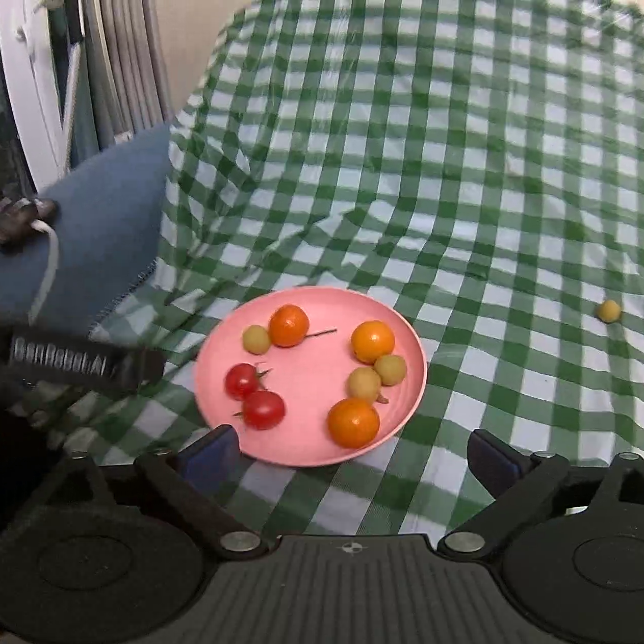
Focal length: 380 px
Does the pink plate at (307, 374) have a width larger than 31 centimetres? no
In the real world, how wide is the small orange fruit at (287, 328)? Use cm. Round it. My estimate is 4 centimetres.
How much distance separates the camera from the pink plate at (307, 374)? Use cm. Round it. 34 centimetres.
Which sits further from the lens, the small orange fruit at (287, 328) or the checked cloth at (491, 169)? I think the checked cloth.
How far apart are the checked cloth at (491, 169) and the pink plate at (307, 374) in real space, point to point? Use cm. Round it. About 40 centimetres, straight-line.
